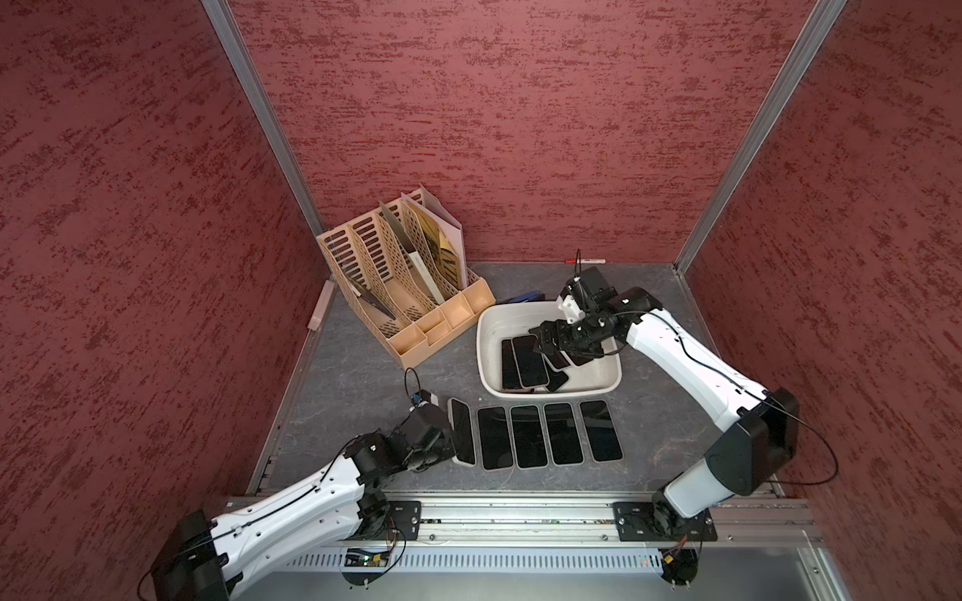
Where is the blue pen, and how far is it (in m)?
(534, 295), 1.124 m
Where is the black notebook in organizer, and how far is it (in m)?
(367, 294), 1.125 m
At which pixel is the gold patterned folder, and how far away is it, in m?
(447, 246), 0.927 m
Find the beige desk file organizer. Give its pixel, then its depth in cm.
(394, 259), 107.4 cm
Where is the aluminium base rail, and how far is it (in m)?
(452, 535), 0.748 m
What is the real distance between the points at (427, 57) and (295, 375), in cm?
88.1
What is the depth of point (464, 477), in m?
0.815
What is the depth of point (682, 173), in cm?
101.2
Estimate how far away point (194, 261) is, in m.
0.682
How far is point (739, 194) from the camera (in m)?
0.995
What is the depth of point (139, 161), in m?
0.575
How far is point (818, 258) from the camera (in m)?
0.752
